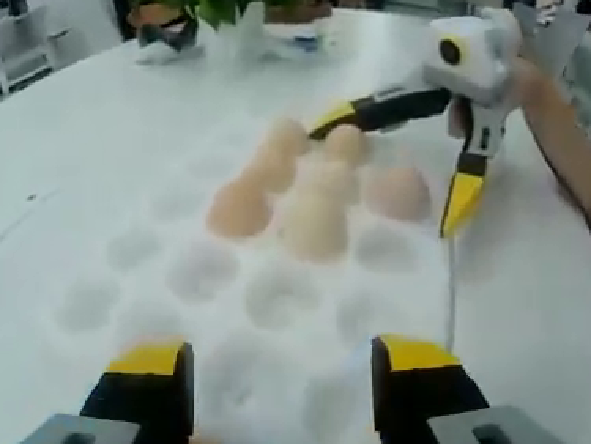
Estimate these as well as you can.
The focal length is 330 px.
distance pixel x=478, y=277 and pixel x=306, y=115
a) 2145mm b) 1113mm c) 300mm d) 578mm
Answer:
c) 300mm
From the camera, how far is pixel x=125, y=273?
a) 189mm b) 604mm c) 338mm d) 106mm
Answer:
a) 189mm
Based on this photo, what's the distance between pixel x=481, y=331 and pixel x=197, y=167?
a) 260mm b) 487mm c) 139mm
Answer:
a) 260mm
pixel x=197, y=167 further from lens than pixel x=442, y=244
a) Yes b) No
Answer:
a) Yes
Give the depth of pixel x=478, y=277 relative to the camera.
a) 644mm b) 135mm c) 383mm d) 227mm
Answer:
d) 227mm
Looking at this photo, what's the depth of pixel x=306, y=115?
a) 755mm b) 241mm c) 427mm d) 1335mm
Answer:
c) 427mm
How far is it from pixel x=125, y=273 over to pixel x=442, y=244?
a) 361mm b) 207mm c) 119mm
Answer:
b) 207mm
Pixel x=481, y=331 or pixel x=371, y=408, farther from camera?
a) pixel x=481, y=331 b) pixel x=371, y=408
Answer:
a) pixel x=481, y=331
